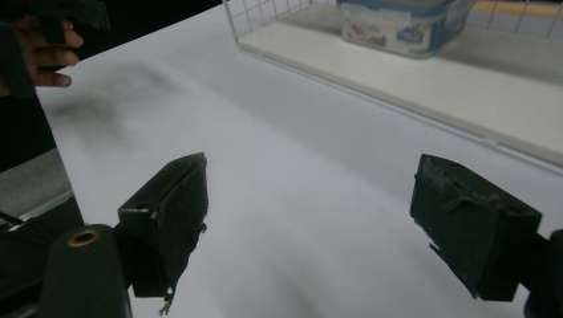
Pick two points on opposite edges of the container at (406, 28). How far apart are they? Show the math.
Real size ≈ 12.5 cm
Opposite edges: (341, 29), (462, 29)
Size in the image = 462 - 341 = 121 px
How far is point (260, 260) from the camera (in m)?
0.18
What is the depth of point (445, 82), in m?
0.25
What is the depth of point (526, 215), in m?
0.06
